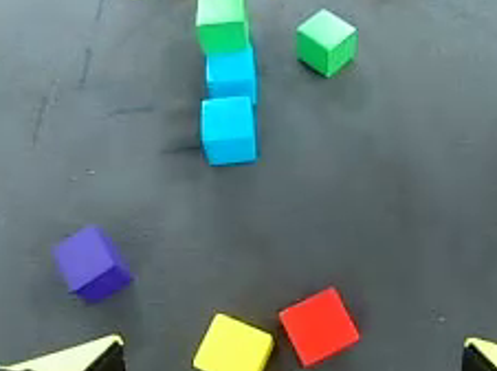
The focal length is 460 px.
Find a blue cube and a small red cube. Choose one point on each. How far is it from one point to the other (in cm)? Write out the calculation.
Blue cube: at (229, 117), depth ≈ 27.5 cm
Small red cube: at (322, 330), depth ≈ 21.7 cm
Difference across the image ≈ 12.2 cm
Depth difference = 27.5 - 21.7 = 5.8 cm
Total distance = √(difference across the image² + depth difference²) = √(12.2² + 5.8²) = 13.5 cm
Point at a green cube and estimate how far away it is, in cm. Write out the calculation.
Position in the image: (326, 40)
Edges: (305, 63), (346, 23)
Size in the image = √((346 - 305)² + (63 - 23)²) = 57 px
True size ≈ 4.0 cm
Distance = focal length × true size / size in the image = 460 × 4.0 / 57 = 32.3 cm
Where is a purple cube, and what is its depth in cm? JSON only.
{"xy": [91, 266], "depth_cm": 23.3}
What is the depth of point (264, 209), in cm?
27.9
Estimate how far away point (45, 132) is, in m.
0.309
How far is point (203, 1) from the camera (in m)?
0.282
